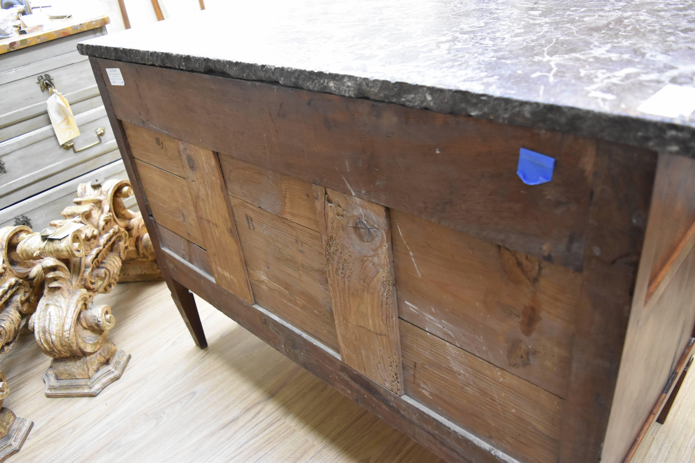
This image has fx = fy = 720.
Estimate the camera's range to the brass drawer pull at x=82, y=148. I need it in metres. Tell me briefly.
1.81 metres or so.
Under 4 metres from the camera, the hanging paper tag at x=62, y=118? Answer yes or no.
yes
From where the camera stands, is the octagonal wooden base at x=88, y=383 or the spot at pixel x=638, y=122 closer? Tell me briefly.
It's the spot at pixel x=638, y=122.
Quick sanity check: the spot at pixel x=31, y=144 more than 3.1 metres out from the camera? Answer yes or no.
no
